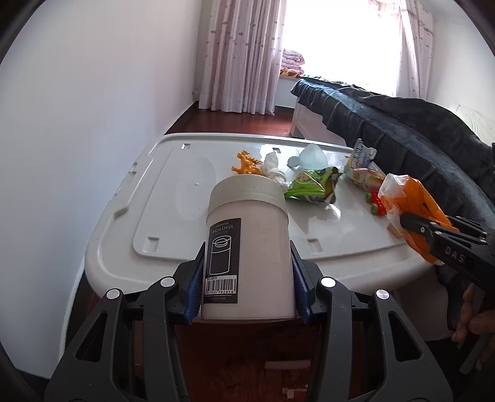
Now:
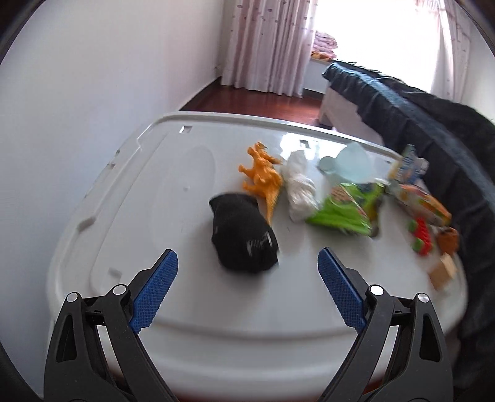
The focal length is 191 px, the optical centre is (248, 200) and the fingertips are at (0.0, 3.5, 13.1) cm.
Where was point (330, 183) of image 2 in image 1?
[296, 173]
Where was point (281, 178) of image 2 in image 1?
[261, 171]
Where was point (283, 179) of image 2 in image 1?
[263, 172]
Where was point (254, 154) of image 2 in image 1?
[241, 157]
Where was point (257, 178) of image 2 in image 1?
[245, 171]
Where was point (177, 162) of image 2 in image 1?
[185, 168]
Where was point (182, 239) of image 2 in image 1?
[200, 213]
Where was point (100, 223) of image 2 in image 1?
[132, 211]
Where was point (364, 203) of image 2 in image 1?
[321, 180]
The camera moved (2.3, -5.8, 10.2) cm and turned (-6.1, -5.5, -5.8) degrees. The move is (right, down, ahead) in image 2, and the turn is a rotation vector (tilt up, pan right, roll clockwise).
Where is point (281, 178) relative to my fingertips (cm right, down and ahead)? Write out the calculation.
Match in image 1: (261, 171)
Lens distortion: small
With the camera's turn undone = (261, 171) rotated by (6.1, 5.5, 5.8) degrees = (284, 152)
Shift in y = 152 - 178 = -26 px
Pixels from centre = 152 - 200 = -48 px
Depth = (focal length * move down - pixels from centre * move ahead) / shift = (191 * (-5.8) - (-48) * 10.2) / (-26) = (-1107.8 - (-489.6)) / (-26) = -618.2 / (-26) = 23.8 cm
Right of the camera ≈ 4.1 cm
Down from the camera ≈ -2.9 cm
Offset = (right, down, depth) - fingertips = (4.1, -2.9, 23.8) - (0.0, 3.5, 13.1) = (4.1, -6.4, 10.7) cm
Is that point where the fingertips would close? no
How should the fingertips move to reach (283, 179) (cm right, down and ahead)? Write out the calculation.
Match in image 1: (263, 172)
Lens distortion: small
With the camera's turn undone = (263, 172) rotated by (6.1, 5.5, 5.8) degrees = (286, 153)
Shift in y = 153 - 179 = -26 px
Pixels from centre = 153 - 200 = -47 px
Depth = (focal length * move down - pixels from centre * move ahead) / shift = (191 * (-5.8) - (-47) * 10.2) / (-26) = (-1107.8 - (-479.4)) / (-26) = -628.4 / (-26) = 24.2 cm
Right of the camera = (x - centre x) * depth / focal length = (283 - 248) * 24.2 / 191 = 4.4 cm
Down from the camera = (y - centre y) * depth / focal length = (179 - 200) * 24.2 / 191 = -2.7 cm
Offset = (right, down, depth) - fingertips = (4.4, -2.7, 24.2) - (0.0, 3.5, 13.1) = (4.4, -6.2, 11.1) cm
Is that point where the fingertips would close? no
